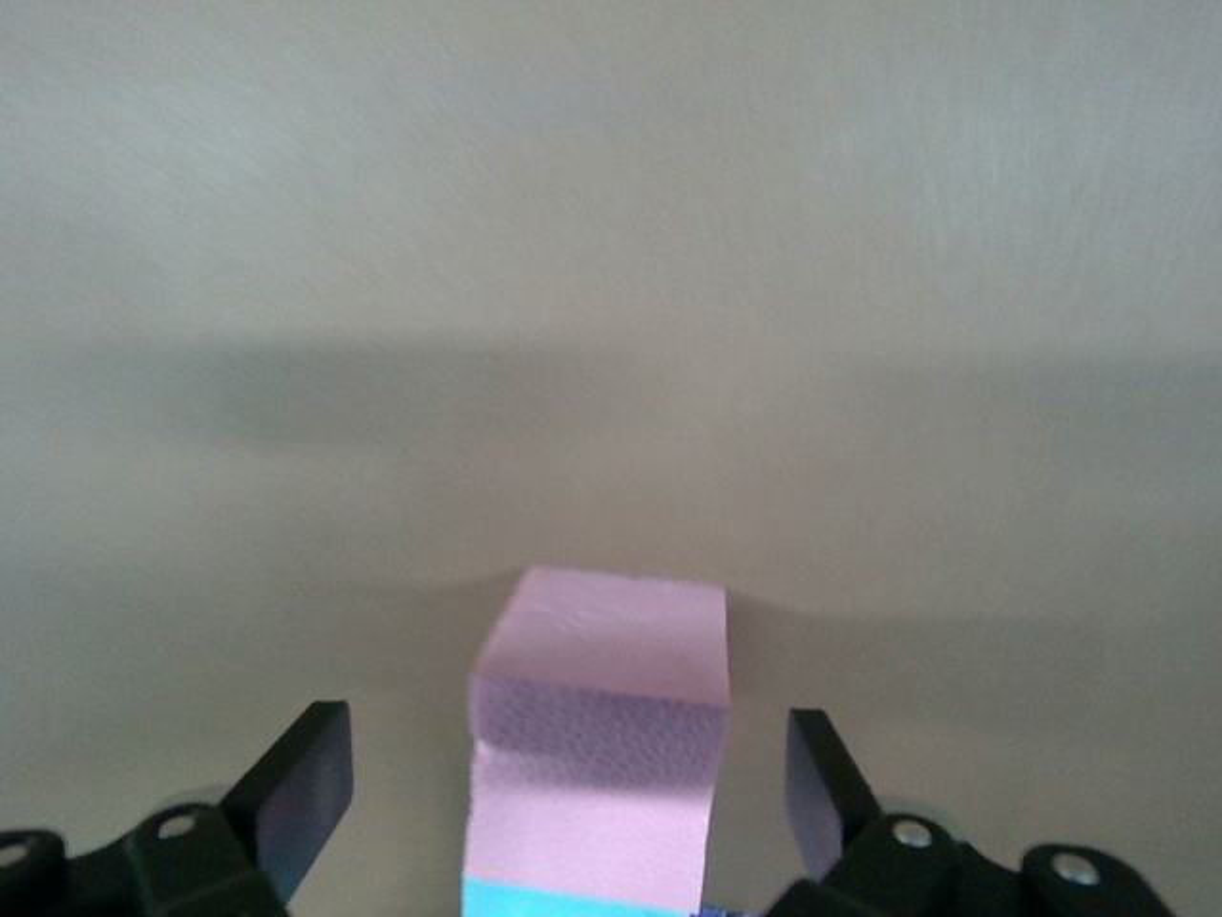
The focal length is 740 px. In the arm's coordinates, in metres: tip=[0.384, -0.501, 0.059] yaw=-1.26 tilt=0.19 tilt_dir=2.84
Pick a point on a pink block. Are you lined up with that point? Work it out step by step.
Pink block: pixel (600, 736)
Spot straight below the gripper: (575, 729)
Error right in the image ~ 0.006 m
Error up in the image ~ -0.002 m
Image right, in the arm's axes = (cos(yaw), sin(yaw)) = (cos(-1.26), sin(-1.26)) = (0.306, -0.952)
Image up, in the arm's axes = (-sin(yaw), cos(yaw)) = (0.952, 0.306)
Move = error right * image right + error up * image up = 0.006 * (0.306, -0.952) + (-0.002) * (0.952, 0.306) = (0.000, -0.006) m
New position = tip + move = (0.384, -0.501) + (0.000, -0.006) = (0.384, -0.507) m
Length of the move = sqrt(0.000**2 + (-0.006)**2) = 0.006 m
Lined up (within 0.02 m)? 0.006 < 0.02, so yes
